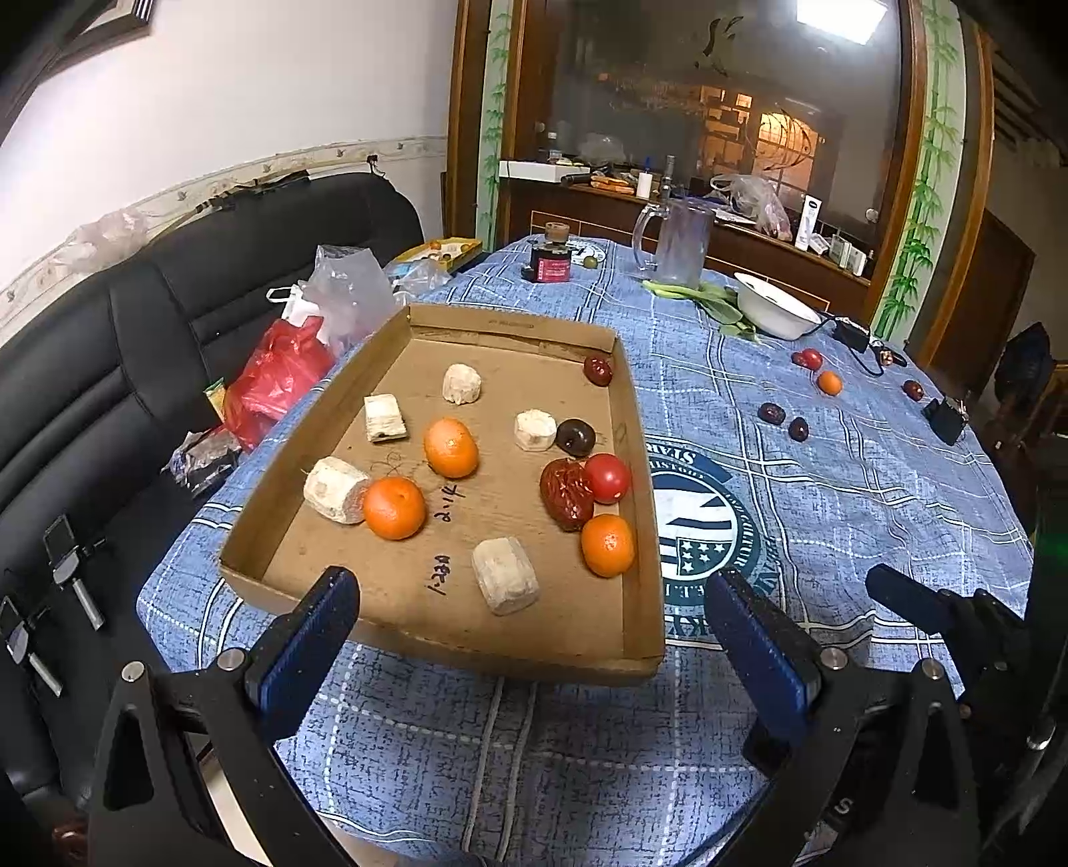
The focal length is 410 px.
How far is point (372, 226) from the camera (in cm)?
109.0
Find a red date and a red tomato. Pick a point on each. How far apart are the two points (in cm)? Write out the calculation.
Red date: at (567, 493), depth ≈ 22.6 cm
Red tomato: at (609, 478), depth ≈ 24.1 cm
Difference in the image plane ≈ 2.7 cm
Depth difference = 24.1 - 22.6 = 1.5 cm
Straight-line distance = √(difference in the image plane² + depth difference²) = √(2.7² + 1.5²) = 3.1 cm
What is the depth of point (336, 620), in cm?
8.8
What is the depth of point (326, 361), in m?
0.714
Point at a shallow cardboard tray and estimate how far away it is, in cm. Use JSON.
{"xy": [428, 641], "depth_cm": 14.1}
